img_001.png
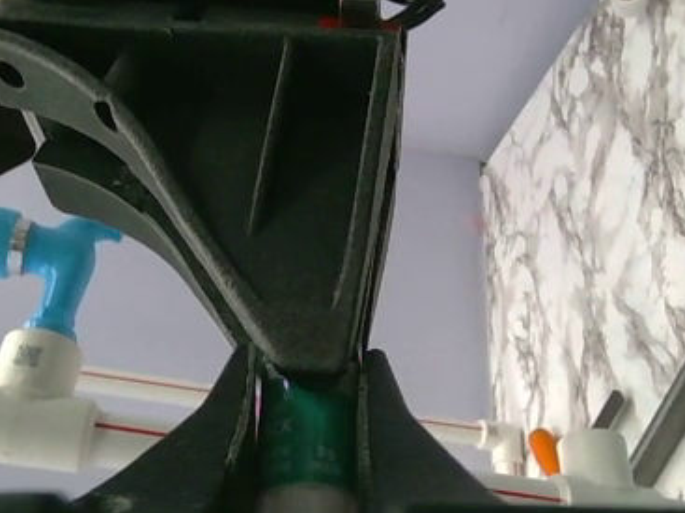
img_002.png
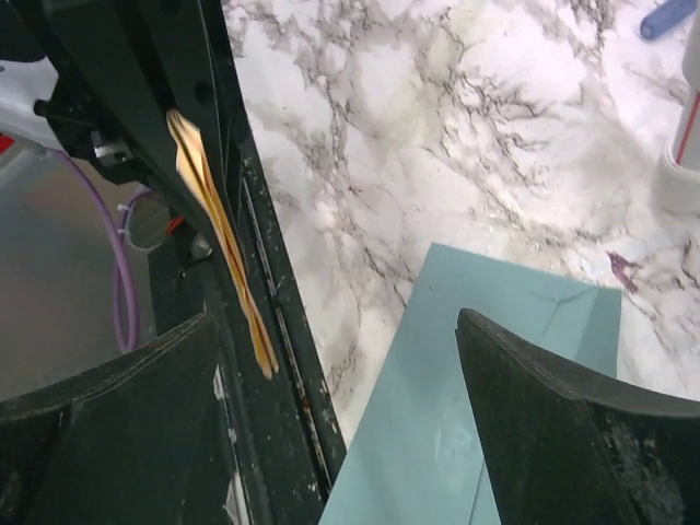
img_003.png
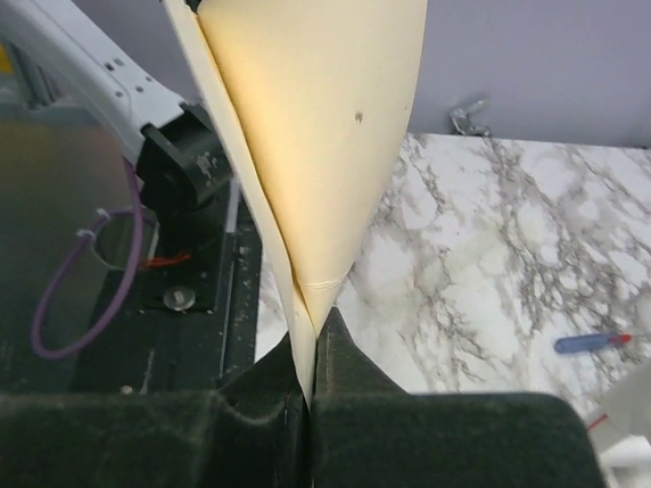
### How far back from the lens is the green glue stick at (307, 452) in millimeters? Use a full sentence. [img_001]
Measured from the camera, the green glue stick at (307, 452) is 122 millimetres away.

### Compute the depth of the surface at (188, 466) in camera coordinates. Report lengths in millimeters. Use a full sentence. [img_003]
Measured from the camera, the surface at (188, 466) is 32 millimetres away.

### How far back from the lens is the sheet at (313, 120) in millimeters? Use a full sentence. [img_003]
The sheet at (313, 120) lies at roughly 91 millimetres from the camera.

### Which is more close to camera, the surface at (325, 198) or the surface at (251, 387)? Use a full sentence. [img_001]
Of the surface at (325, 198) and the surface at (251, 387), the camera is closer to the surface at (251, 387).

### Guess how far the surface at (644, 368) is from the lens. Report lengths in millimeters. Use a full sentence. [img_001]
Looking through the camera, the surface at (644, 368) is about 615 millimetres away.

